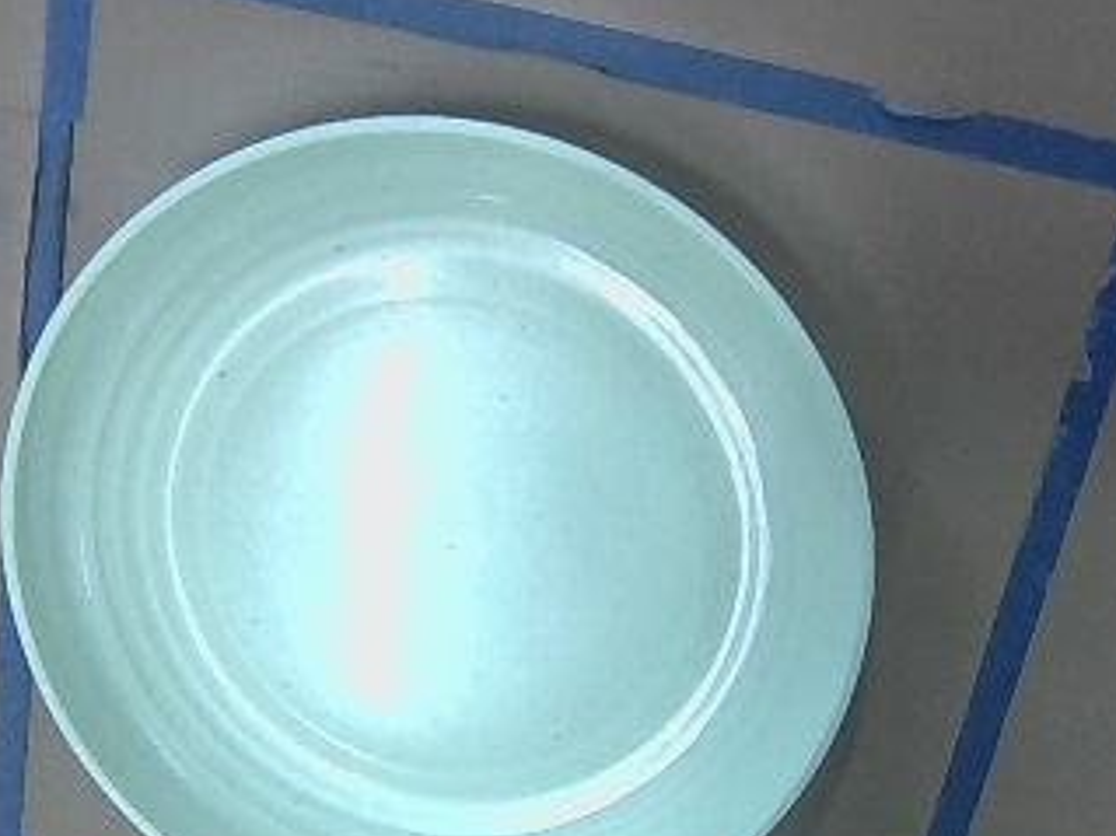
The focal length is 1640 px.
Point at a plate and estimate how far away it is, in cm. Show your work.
Location: (439, 501)
Edge pixels: (5, 538), (869, 538)
Size in pixels = 869 - 5 = 864 px
Real size ≈ 19.6 cm
Depth = focal length × real size / size in pixels = 1640 × 19.6 / 864 = 37.2 cm
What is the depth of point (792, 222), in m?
0.36
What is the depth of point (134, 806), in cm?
39.8
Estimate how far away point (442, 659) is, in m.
0.40
